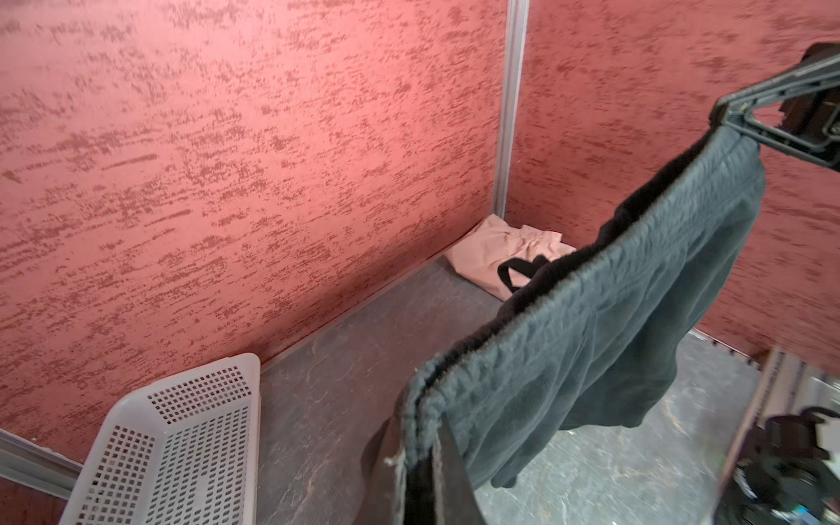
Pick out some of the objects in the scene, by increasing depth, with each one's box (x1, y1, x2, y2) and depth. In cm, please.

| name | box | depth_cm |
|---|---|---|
| white plastic basket | [60, 354, 260, 525] | 57.5 |
| pink fabric bag | [445, 214, 575, 300] | 86.2 |

